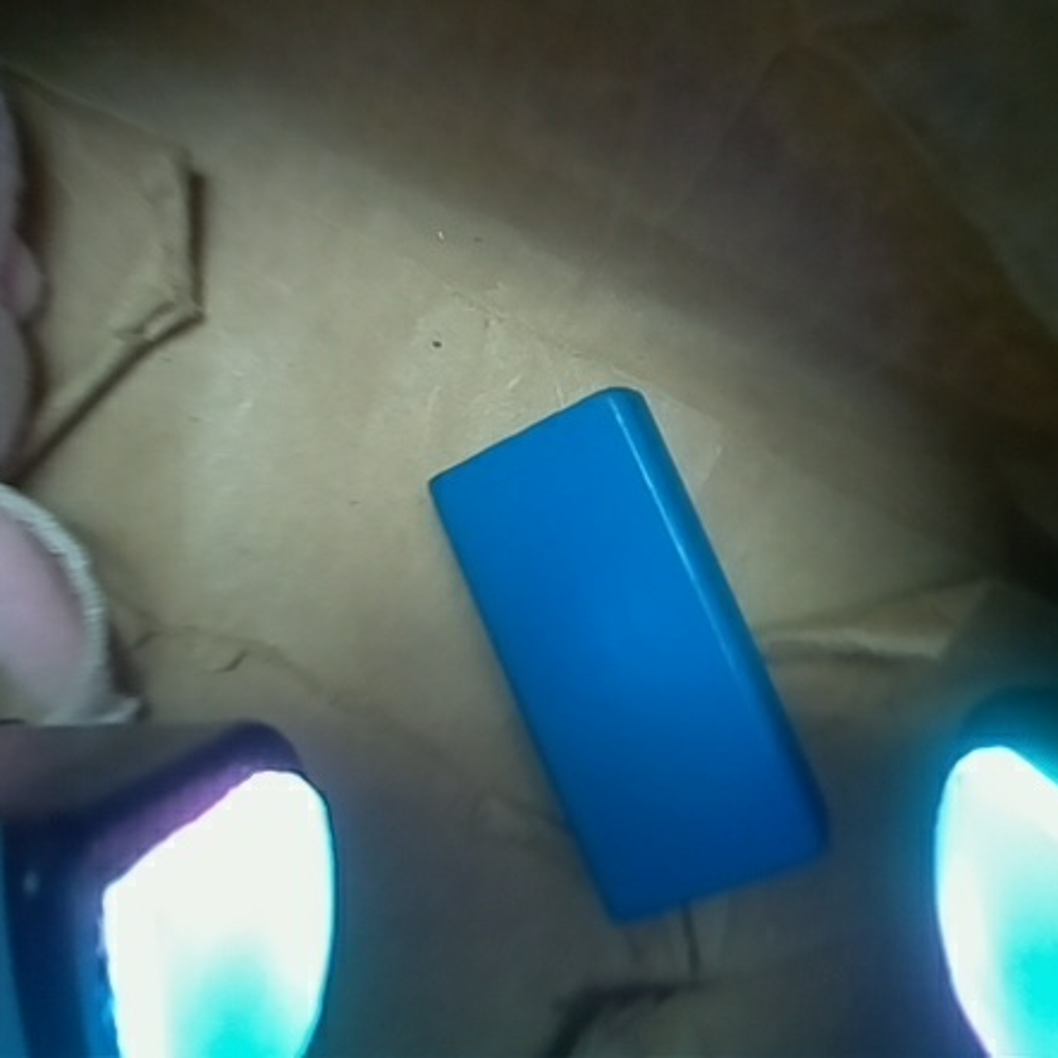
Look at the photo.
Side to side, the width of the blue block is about 1.2 inches.
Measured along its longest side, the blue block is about 2.5 inches.
